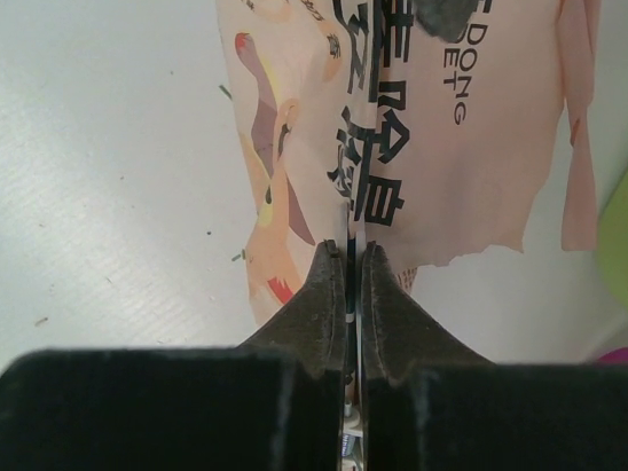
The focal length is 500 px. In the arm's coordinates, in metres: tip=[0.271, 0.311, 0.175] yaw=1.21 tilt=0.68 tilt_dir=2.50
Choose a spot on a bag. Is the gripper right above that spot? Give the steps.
Bag: at (466, 149)
Spot straight below the gripper: (298, 158)
Gap right in the picture ≈ 0.037 m
Gap up in the picture ≈ 0.029 m
Picture right, in the arm's axes = (cos(yaw), sin(yaw)) = (cos(1.21), sin(1.21)) = (0.353, 0.936)
Picture up, in the arm's axes = (-sin(yaw), cos(yaw)) = (-0.936, 0.353)
Move = gap right × picture right + gap up × picture up = 0.037 × (0.353, 0.936) + 0.029 × (-0.936, 0.353) = (-0.014, 0.045) m
Target = tip + move = (0.271, 0.311) + (-0.014, 0.045) = (0.257, 0.356) m
Distance to move = √((-0.014)² + 0.045²) = 0.047 m
Lined up (within 0.02 m)? 0.047 ≥ 0.02, so no
